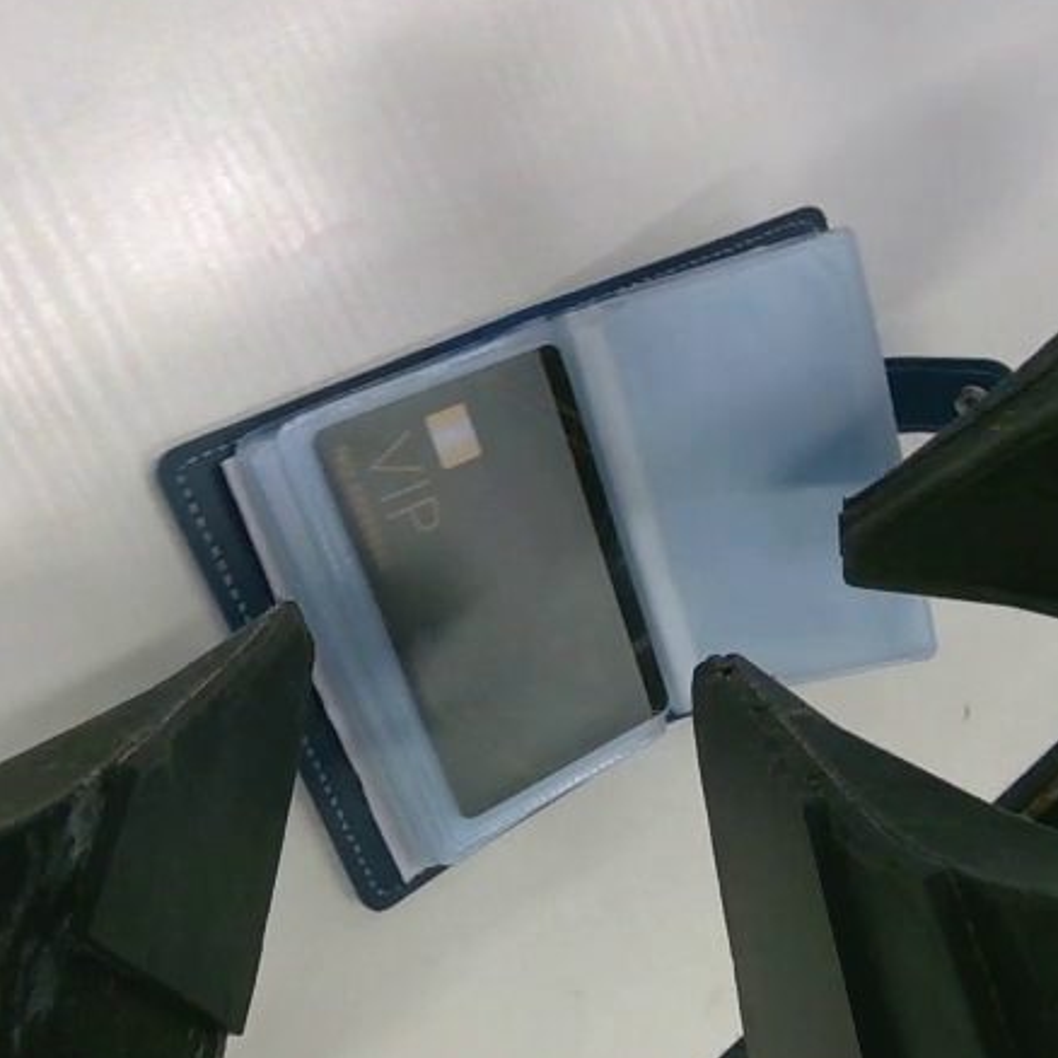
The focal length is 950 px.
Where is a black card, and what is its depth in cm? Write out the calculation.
Position in the image: (464, 484)
Edge pixels: (432, 387), (571, 761)
Apparent size = sqrt((571 - 432)^2 + (761 - 387)^2) = 399 px
Real size: about 8.4 cm
Distance = focal length * real size / apparent size = 950 * 8.4 / 399 = 20.0 cm
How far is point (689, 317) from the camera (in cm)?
20.4
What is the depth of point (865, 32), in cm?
23.7
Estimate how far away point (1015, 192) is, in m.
0.27
